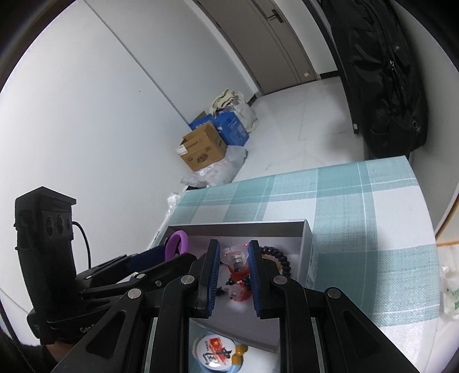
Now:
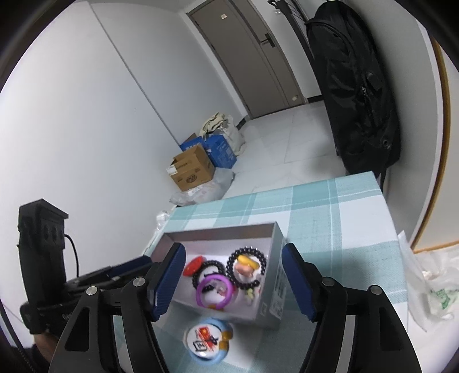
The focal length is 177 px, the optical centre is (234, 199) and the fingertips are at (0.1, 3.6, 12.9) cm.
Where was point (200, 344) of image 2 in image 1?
[211, 356]
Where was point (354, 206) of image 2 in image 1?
[389, 196]
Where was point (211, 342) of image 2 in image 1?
[223, 355]
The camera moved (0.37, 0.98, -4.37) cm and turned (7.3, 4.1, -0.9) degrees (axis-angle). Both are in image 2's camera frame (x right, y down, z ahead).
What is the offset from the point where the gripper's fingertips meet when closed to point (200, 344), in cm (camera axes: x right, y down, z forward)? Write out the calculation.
Same point in image 1: (211, 356)
Lens distortion: too large to triangulate
Depth by eye: about 14.2 cm
Right of the camera: about -3.7 cm
Down from the camera: about 15.7 cm
Offset = (right, down, depth) - fingertips = (-3.7, 15.7, 14.2) - (0.1, 3.6, 12.9) = (-3.8, 12.1, 1.3) cm
Is that point where the fingertips would close? no
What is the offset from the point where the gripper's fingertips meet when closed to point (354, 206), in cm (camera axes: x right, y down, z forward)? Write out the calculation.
Same point in image 1: (389, 196)
Lens distortion: too large to triangulate
Depth by eye: about 19.5 cm
Right of the camera: about 15.8 cm
Down from the camera: about 0.9 cm
Offset = (right, down, depth) - fingertips = (15.8, 0.9, 19.5) - (0.1, 3.6, 12.9) = (15.7, -2.7, 6.6) cm
Is that point where the fingertips would close? no
